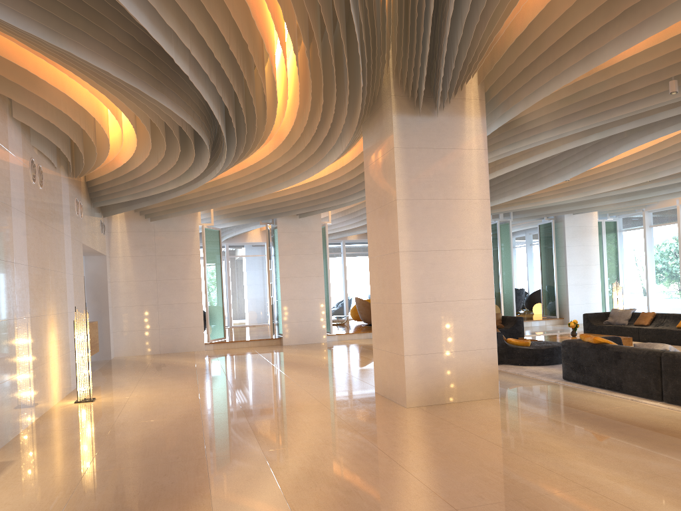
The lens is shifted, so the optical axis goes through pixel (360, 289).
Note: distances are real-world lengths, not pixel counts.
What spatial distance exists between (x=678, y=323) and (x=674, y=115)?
632cm

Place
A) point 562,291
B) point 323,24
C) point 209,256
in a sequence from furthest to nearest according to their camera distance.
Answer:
point 562,291 > point 209,256 > point 323,24

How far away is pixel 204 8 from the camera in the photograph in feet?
16.9

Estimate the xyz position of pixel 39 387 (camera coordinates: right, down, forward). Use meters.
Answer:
(-4.19, 1.28, 7.69)

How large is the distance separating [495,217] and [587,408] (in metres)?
13.6

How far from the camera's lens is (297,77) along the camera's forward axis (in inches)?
302

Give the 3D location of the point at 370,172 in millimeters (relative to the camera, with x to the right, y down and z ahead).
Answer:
(124, -1586, 8007)

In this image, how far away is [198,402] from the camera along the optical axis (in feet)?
26.7

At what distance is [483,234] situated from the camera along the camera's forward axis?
24.2ft

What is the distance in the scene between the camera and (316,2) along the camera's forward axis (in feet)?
18.6

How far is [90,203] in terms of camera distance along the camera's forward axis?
1258 cm

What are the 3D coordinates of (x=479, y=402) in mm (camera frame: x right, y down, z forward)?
(1445, 1377, 7168)

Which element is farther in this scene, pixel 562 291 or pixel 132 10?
pixel 562 291

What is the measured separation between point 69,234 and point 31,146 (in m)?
2.56

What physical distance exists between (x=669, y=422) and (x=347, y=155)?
25.2 feet

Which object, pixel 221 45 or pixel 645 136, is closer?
pixel 221 45

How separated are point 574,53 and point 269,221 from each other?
12693 mm

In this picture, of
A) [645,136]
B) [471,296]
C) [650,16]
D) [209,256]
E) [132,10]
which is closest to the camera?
[132,10]

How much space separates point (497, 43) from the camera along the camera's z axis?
6.55 m

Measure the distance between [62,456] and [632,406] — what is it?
234 inches

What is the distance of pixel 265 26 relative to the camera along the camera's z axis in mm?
5989

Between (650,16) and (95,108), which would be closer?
(650,16)

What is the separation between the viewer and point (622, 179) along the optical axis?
1340 centimetres
